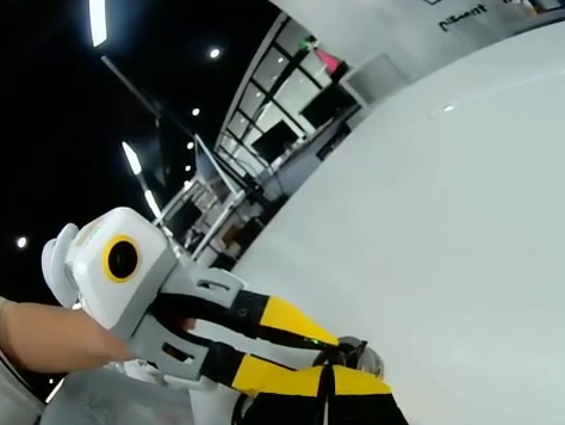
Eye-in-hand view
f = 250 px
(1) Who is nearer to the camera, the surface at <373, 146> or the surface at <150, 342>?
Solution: Pretty sure it's the surface at <150, 342>.
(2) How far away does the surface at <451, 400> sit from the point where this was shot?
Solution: The camera is 70 millimetres from the surface at <451, 400>.
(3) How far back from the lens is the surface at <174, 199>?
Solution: Depth: 4951 millimetres.
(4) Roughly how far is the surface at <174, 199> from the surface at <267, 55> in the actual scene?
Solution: It's about 3290 millimetres.
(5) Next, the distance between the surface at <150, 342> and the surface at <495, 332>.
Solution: Just about 190 millimetres.
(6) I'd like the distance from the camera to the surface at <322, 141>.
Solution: About 2128 millimetres.
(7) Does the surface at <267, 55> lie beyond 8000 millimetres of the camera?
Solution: No
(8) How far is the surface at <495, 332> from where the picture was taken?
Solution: Close to 77 millimetres.
